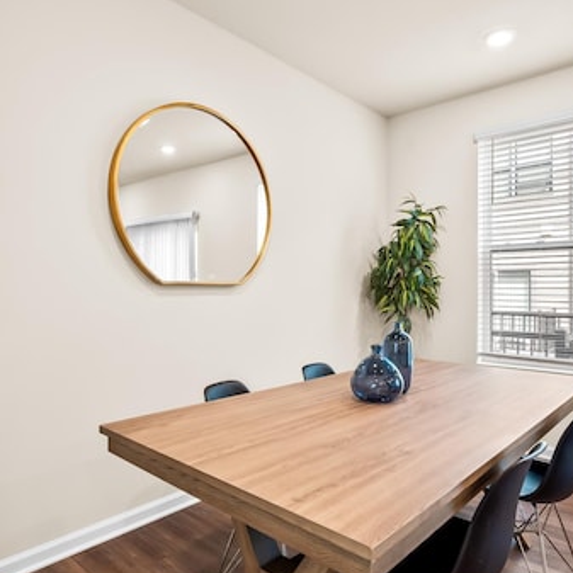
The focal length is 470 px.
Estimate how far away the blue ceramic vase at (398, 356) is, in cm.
214.8
